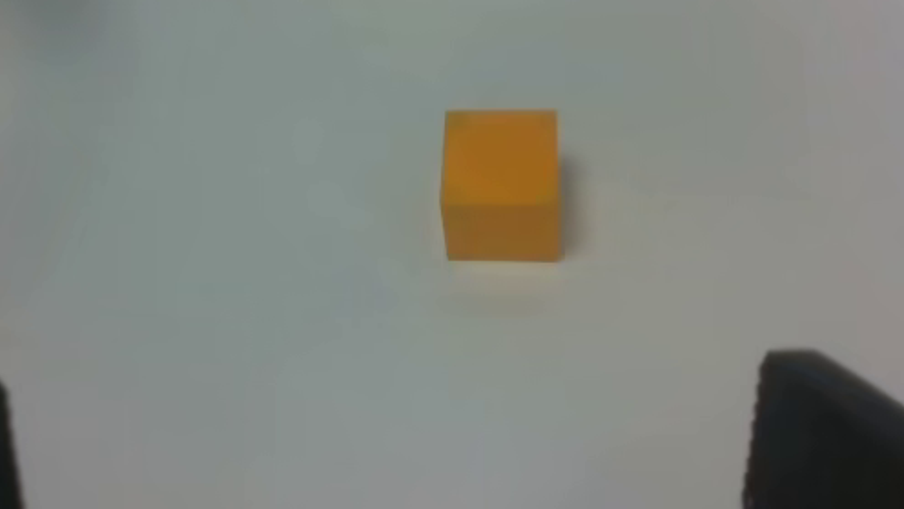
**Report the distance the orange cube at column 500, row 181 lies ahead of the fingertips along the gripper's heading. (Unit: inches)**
9.5 in

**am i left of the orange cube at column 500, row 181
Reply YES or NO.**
YES

